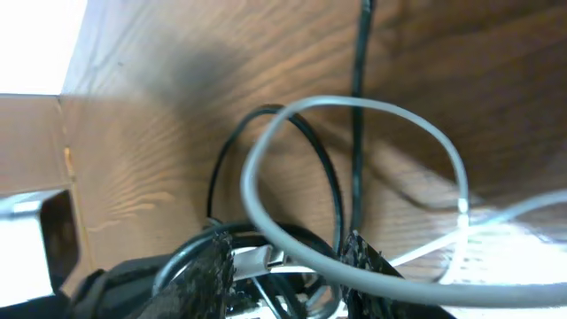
Does the ray from the fingers go within 1.6 centimetres of the white plug at (267, 260)? Write 1 for yes and 0 for no.

0

How far is the white plug at (267, 260) in front of your fingers, counting only the gripper's forward direction?

3.3 centimetres

